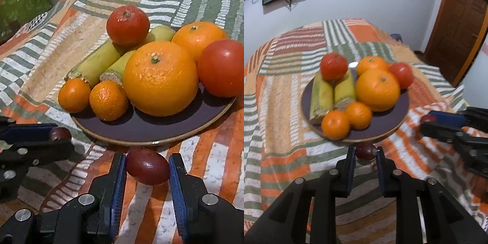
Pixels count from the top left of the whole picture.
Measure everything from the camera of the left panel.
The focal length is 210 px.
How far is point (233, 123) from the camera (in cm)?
16.5
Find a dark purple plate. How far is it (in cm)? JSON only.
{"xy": [151, 127], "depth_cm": 18.1}
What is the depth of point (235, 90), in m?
0.156
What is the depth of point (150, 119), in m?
0.190
